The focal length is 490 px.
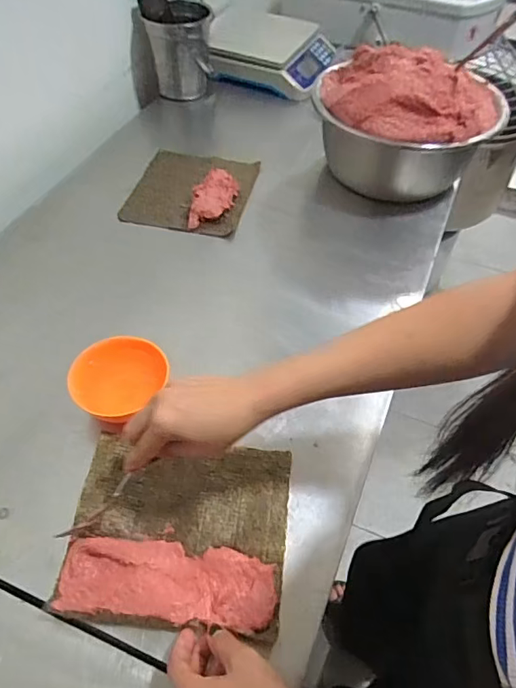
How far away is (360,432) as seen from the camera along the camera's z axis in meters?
0.529

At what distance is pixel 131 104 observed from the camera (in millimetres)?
998

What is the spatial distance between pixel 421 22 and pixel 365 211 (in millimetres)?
729

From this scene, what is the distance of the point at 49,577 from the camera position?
0.420 meters

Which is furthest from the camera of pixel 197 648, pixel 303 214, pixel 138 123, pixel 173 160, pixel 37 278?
pixel 138 123

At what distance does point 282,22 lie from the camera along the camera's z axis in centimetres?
116.0

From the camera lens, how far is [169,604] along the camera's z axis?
39.7cm

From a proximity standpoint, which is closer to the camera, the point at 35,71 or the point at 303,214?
the point at 303,214

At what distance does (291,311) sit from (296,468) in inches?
9.15

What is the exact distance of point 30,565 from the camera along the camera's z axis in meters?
0.426

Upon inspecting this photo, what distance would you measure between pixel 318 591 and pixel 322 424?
173mm

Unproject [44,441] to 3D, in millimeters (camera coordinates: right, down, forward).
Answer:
(-232, 107, 517)

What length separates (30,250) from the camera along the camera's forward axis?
69.5cm

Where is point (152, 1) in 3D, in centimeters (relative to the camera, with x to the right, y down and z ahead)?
(-19.4, -62.2, 93.6)

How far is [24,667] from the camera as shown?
38.1cm

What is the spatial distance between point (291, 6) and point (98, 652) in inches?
58.19

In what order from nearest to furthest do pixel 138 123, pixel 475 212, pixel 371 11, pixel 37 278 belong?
pixel 37 278 → pixel 138 123 → pixel 371 11 → pixel 475 212

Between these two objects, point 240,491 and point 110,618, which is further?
point 240,491

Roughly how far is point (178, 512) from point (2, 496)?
7.03 inches

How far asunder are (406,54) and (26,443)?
73.0 cm

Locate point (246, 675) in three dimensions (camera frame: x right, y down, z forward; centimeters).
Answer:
(-0.8, 22.4, 31.3)

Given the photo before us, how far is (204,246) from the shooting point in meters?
0.726

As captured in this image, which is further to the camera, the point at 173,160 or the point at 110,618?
the point at 173,160
